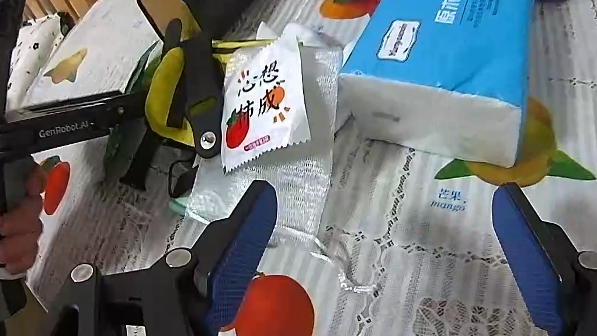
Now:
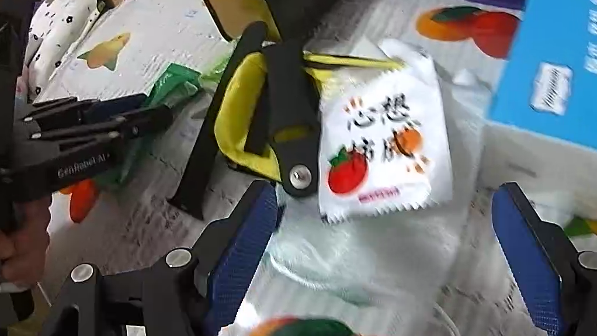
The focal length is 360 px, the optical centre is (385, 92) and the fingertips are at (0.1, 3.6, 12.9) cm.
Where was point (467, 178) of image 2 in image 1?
[327, 123]
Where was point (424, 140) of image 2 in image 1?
[287, 93]
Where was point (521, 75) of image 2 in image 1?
[376, 33]
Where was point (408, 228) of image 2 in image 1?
[288, 172]
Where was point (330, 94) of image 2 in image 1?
[229, 72]
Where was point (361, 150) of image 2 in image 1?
[245, 110]
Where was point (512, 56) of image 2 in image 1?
[372, 18]
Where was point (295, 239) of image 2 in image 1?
[205, 191]
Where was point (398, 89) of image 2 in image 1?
[273, 57]
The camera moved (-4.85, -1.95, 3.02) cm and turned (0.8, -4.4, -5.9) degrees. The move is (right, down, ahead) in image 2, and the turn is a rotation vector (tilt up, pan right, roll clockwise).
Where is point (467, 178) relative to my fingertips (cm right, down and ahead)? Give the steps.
In image 1: (327, 123)
Lens distortion: small
With the camera's turn undone = (327, 123) rotated by (-0.8, 4.4, 5.9) degrees = (352, 123)
Disparity in x = 352 - 467 = -115 px
Pixels from centre = 352 - 385 = -33 px
Depth = (focal length · move right - pixels from centre · move ahead) / disparity = (360 · (-4.85) - (-33) · 3.02) / (-115) = (-1746 - (-99.66)) / (-115) = -1646.34 / (-115) = 14.3 cm
Right of the camera ≈ 3.4 cm
Down from the camera ≈ 3.6 cm
From the fingertips = (right, down, depth) - fingertips = (3.4, 3.6, 14.3) - (0.1, 3.6, 12.9) = (3.3, 0.0, 1.4) cm
If I closed now, would that point be between the fingertips? maybe
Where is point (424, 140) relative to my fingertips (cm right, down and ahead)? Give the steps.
In image 1: (287, 93)
Lens distortion: small
With the camera's turn undone = (287, 93) rotated by (-0.8, 4.4, 5.9) degrees = (316, 89)
Disparity in x = 316 - 424 = -108 px
Pixels from centre = 316 - 385 = -69 px
Depth = (focal length · move right - pixels from centre · move ahead) / disparity = (360 · (-4.85) - (-69) · 3.02) / (-108) = (-1746 - (-208.38)) / (-108) = -1537.62 / (-108) = 14.2 cm
Right of the camera = (x - centre x) · depth / focal length = (424 - 385) · 14.2 / 360 = 1.5 cm
Down from the camera = (y - centre y) · depth / focal length = (140 - 92) · 14.2 / 360 = 1.9 cm
From the fingertips = (right, down, depth) - fingertips = (1.5, 1.9, 14.2) - (0.1, 3.6, 12.9) = (1.4, -1.7, 1.3) cm
If I closed now, would that point be between the fingertips? no
